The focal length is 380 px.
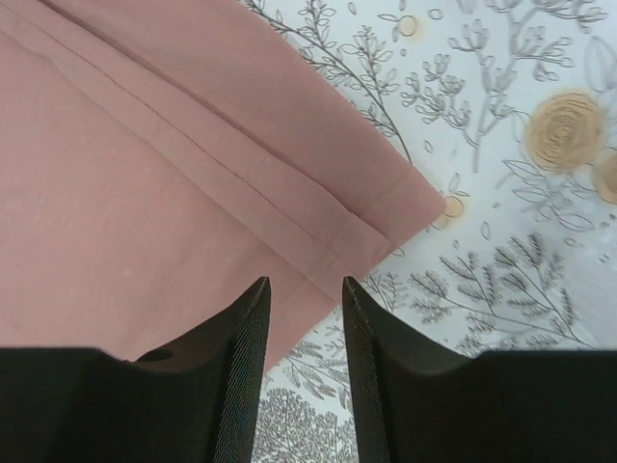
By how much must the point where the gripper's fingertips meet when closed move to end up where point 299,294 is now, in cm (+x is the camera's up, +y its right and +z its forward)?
(-1.6, -0.4, 7.6)

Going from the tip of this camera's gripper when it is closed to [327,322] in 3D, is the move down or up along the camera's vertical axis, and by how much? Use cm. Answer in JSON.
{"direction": "down", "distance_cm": 3.4}

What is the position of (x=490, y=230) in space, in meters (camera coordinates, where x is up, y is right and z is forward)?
(0.003, 0.100, 0.209)

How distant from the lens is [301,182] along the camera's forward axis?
0.674 ft

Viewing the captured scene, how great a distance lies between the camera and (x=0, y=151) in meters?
0.210

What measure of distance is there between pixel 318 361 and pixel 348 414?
1.79 inches

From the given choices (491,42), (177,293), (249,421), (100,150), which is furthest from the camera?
(177,293)

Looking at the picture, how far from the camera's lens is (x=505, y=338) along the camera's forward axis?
22.8cm

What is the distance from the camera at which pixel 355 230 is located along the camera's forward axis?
0.206 meters

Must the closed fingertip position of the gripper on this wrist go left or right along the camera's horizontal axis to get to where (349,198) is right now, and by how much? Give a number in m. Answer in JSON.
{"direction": "right", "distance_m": 0.023}

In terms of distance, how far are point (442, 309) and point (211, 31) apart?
0.646 ft

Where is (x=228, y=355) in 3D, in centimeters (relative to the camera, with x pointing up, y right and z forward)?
(-2.4, -1.6, 7.6)

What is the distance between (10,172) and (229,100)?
13.5 centimetres

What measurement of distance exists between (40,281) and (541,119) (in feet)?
0.990

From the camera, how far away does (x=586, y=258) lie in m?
0.210

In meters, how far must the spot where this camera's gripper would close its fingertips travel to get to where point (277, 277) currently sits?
0.076

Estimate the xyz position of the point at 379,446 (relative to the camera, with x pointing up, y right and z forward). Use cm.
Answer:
(-4.0, 1.4, 7.2)

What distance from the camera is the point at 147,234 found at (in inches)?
8.67

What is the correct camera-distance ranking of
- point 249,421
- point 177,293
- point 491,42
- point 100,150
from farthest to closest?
1. point 177,293
2. point 100,150
3. point 491,42
4. point 249,421

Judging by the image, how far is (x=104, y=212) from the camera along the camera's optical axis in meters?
0.218

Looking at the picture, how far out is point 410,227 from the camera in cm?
20.3

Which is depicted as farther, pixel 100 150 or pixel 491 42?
pixel 100 150

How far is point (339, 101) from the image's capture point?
0.632 feet

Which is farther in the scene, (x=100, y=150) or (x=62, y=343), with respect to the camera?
(x=62, y=343)

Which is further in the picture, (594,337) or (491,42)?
(594,337)

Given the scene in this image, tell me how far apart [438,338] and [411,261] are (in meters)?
0.053

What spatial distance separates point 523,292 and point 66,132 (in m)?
0.273
